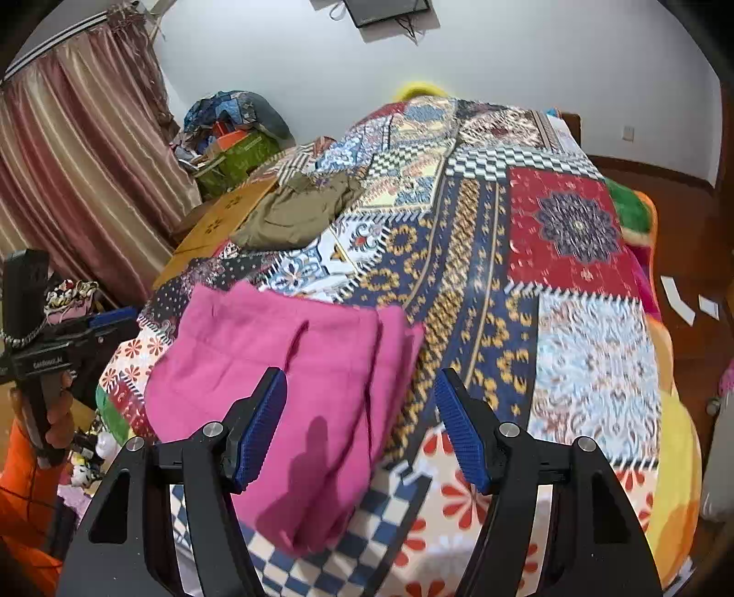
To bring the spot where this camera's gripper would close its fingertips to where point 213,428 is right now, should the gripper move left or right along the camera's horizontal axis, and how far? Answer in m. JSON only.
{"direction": "left", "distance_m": 0.045}

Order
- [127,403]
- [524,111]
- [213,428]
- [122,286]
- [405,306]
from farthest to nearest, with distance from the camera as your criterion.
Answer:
1. [122,286]
2. [524,111]
3. [127,403]
4. [405,306]
5. [213,428]

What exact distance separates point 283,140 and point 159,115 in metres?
1.062

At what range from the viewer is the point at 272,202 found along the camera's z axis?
54.2 centimetres

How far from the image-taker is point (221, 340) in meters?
0.216

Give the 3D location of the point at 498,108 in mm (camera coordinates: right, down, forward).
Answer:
(350, -491, 521)

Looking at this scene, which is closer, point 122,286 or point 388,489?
point 388,489

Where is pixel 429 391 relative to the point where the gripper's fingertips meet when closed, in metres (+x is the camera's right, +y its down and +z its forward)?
(0.048, 0.024, 0.058)

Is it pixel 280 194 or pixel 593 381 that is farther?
pixel 280 194

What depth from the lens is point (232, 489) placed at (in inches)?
2.33

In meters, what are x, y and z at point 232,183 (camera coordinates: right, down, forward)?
(-0.796, -0.759, 1.545)

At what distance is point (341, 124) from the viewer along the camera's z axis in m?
1.510

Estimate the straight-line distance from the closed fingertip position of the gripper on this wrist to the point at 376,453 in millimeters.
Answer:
46

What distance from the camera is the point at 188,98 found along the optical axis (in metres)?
1.462

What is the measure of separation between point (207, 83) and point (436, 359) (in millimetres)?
2298

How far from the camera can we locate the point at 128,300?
50.71 inches

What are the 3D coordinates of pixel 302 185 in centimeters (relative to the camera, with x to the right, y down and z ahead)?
(-12.3, -25.9, 57.3)

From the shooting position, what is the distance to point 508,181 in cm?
32.0

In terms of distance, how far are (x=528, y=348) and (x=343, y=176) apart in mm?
492

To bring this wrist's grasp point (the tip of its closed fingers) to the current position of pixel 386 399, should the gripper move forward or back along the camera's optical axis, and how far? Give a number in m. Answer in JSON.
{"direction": "forward", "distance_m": 0.026}

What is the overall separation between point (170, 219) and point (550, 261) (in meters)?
1.970

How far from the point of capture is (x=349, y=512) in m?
0.123

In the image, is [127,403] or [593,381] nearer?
[593,381]

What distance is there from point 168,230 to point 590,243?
78.77 inches

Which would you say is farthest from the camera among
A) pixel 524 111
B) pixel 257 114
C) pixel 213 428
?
pixel 257 114

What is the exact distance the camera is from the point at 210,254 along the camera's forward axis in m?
0.731

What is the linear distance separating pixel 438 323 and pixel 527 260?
0.411 ft
